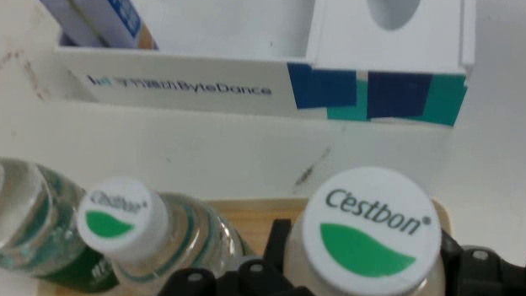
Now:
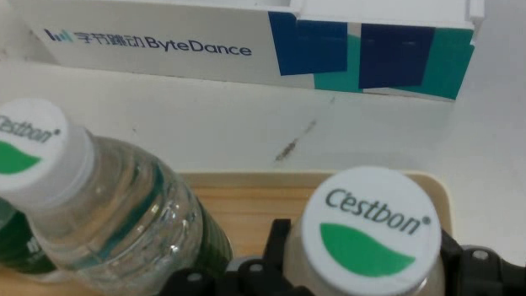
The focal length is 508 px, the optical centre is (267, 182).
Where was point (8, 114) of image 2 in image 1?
[104, 190]
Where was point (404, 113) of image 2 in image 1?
[408, 140]
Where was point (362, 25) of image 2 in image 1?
[369, 72]
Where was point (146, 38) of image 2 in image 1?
[178, 82]
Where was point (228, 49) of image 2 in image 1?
[251, 89]
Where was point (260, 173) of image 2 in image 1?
[283, 199]
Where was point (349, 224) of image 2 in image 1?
moved
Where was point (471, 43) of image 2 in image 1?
[465, 84]
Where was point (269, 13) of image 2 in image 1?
[287, 64]
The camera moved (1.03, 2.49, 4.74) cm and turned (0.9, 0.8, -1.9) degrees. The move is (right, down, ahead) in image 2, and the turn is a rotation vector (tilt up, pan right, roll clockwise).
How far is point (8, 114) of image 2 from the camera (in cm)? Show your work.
In image 1: (104, 190)
Lens distortion: small
Corrected for the turn = (104, 190) rotated by (-0.9, -0.8, 1.9) degrees = (96, 192)
Disparity in x = 96 - 8 = 88 px
Pixels from centre = 96 - 267 = -171 px
Depth = (focal length * move right - pixels from centre * move ahead) / disparity = (508 * 1.03 - (-171) * 4.74) / 88 = (523.24 - (-810.54)) / 88 = 1333.78 / 88 = 15.2 cm
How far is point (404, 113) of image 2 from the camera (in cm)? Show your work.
In image 1: (408, 140)
Lens distortion: small
Corrected for the turn = (408, 140) rotated by (-0.9, -0.8, 1.9) degrees = (401, 153)
Disparity in y = 153 - 113 = 40 px
Pixels from centre = 153 - 182 = -29 px
Depth = (focal length * move down - pixels from centre * move ahead) / disparity = (508 * 2.49 - (-29) * 4.74) / 40 = (1264.92 - (-137.46)) / 40 = 1402.38 / 40 = 35.1 cm
